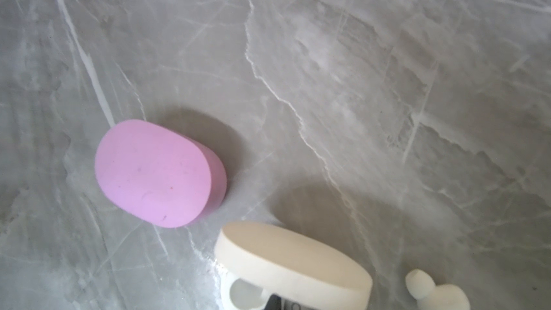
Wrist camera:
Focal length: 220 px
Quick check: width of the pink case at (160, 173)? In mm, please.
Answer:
Just about 40 mm.
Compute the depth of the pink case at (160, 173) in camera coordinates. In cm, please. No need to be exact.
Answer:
The pink case at (160, 173) sits about 10 cm away.
